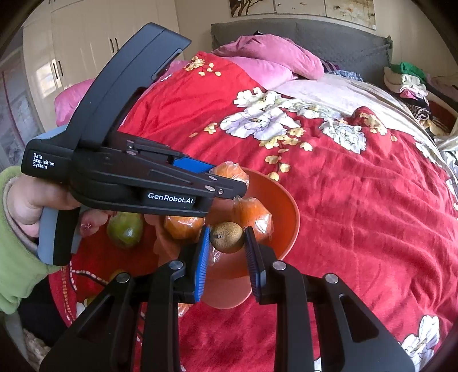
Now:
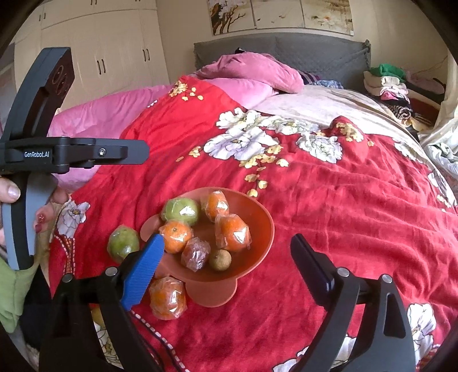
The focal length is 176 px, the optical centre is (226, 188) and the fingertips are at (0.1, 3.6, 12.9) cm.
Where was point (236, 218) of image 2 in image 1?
[257, 203]
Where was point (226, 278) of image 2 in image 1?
[241, 276]
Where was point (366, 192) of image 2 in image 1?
[391, 188]
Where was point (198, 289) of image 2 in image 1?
[207, 287]
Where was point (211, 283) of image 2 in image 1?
[223, 281]
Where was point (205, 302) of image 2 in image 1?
[215, 302]
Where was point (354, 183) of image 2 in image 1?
[379, 178]
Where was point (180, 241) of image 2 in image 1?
[189, 227]
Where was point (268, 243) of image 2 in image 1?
[292, 235]
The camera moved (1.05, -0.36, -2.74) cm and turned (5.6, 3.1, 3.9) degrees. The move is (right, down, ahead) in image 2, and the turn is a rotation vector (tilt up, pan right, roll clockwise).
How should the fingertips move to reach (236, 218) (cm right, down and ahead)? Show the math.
Match in image 1: (257, 203)
Lens distortion: small
With the camera's turn undone = (257, 203) rotated by (-5.6, -3.1, -3.9) degrees = (249, 218)
Disparity in x = 249 - 236 = 13 px
Pixels from centre = 249 - 226 = 23 px
Depth = (focal length * move right - pixels from centre * move ahead) / disparity = (176 * 1.05 - 23 * (-2.74)) / 13 = (184.8 - (-63.02)) / 13 = 247.82 / 13 = 19.1 cm
Right of the camera = (x - centre x) * depth / focal length = (236 - 226) * 19.1 / 176 = 1.1 cm
Down from the camera = (y - centre y) * depth / focal length = (218 - 188) * 19.1 / 176 = 3.3 cm
Offset = (right, down, depth) - fingertips = (1.1, 3.3, 19.1) - (0.1, 3.6, 12.9) = (1.0, -0.3, 6.2) cm
Between the fingers? no
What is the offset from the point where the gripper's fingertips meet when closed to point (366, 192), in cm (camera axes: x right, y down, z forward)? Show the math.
Match in image 1: (391, 188)
Lens distortion: too large to triangulate
Depth: about 19.9 cm
Right of the camera: about 20.6 cm
Down from the camera: about 0.6 cm
Offset = (right, down, depth) - fingertips = (20.6, 0.6, 19.9) - (0.1, 3.6, 12.9) = (20.5, -3.0, 7.0) cm
Between the fingers? no
